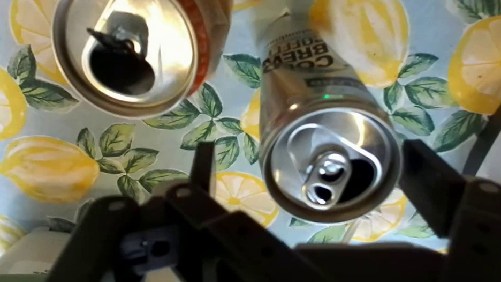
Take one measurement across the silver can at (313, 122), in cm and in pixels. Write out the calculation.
True size ≈ 5.0 cm
Opposite edges: (260, 162), (363, 86)
Size in the image = sqrt((363 - 260)^2 + (162 - 86)^2) = 128 px
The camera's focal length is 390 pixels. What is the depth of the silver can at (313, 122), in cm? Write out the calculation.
Depth = focal length * true size / size in the image = 390 * 5.0 / 128 = 15.2 cm
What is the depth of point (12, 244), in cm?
39.1
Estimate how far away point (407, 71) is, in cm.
29.1
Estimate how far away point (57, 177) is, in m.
0.35
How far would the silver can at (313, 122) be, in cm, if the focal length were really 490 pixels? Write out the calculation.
Depth = focal length * true size / size in the image = 490 * 5.0 / 128 = 19.1 cm
